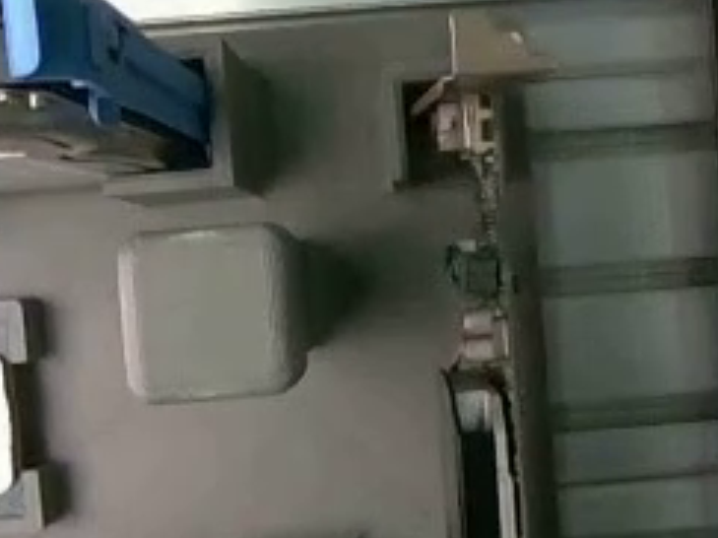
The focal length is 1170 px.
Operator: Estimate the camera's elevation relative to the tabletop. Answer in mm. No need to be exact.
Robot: 332
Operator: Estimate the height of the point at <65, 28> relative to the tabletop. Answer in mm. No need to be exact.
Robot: 153
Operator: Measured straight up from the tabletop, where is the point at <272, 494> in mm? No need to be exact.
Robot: 0
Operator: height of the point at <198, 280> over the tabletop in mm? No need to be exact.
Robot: 140
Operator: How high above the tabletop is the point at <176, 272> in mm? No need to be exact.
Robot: 140
